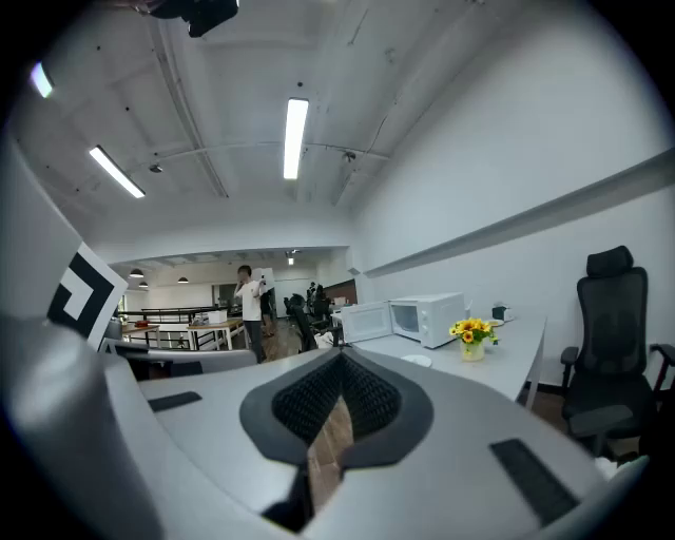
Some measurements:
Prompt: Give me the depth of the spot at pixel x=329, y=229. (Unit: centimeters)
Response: 345.5 cm.

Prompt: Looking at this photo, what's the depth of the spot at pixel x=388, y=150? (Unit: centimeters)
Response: 205.8 cm.

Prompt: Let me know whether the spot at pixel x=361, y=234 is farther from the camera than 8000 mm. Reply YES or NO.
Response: NO.

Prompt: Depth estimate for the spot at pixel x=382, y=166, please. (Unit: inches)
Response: 93.3 in.

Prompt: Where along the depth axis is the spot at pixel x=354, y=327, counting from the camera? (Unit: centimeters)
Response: 109.7 cm.

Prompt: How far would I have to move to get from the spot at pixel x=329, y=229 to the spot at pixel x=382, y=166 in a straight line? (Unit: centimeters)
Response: 167.6 cm.

